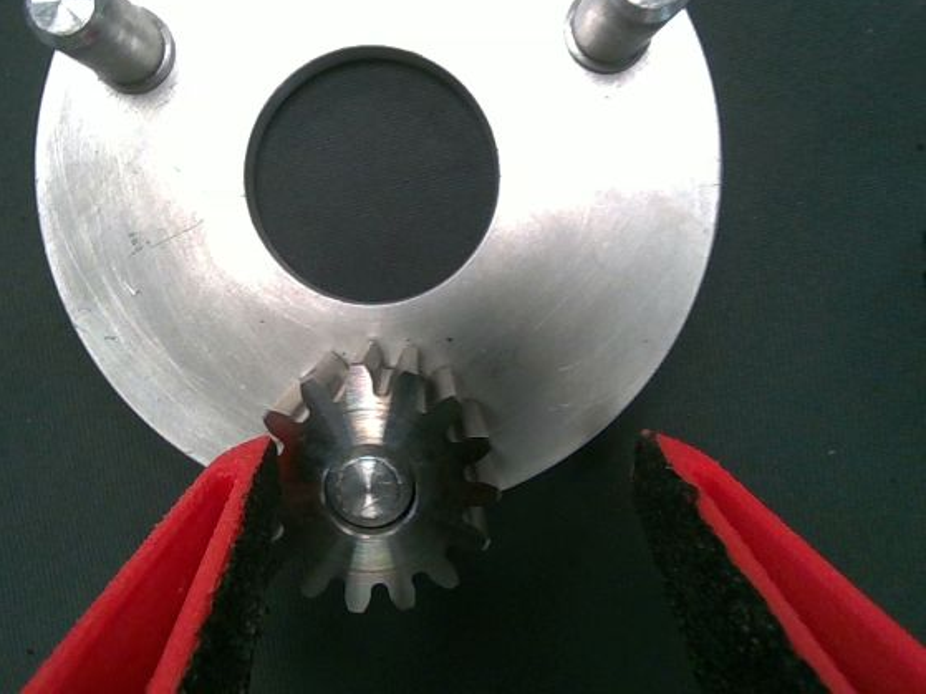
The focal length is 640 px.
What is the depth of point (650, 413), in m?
0.13
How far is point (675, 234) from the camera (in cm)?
12.5
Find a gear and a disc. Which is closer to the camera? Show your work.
Gear: pixel (383, 494), depth: about 9.6 cm
Disc: pixel (559, 317), depth: about 12.7 cm
Compare the depths: 9.6 < 12.7
Closer: gear
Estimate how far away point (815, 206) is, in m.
0.13
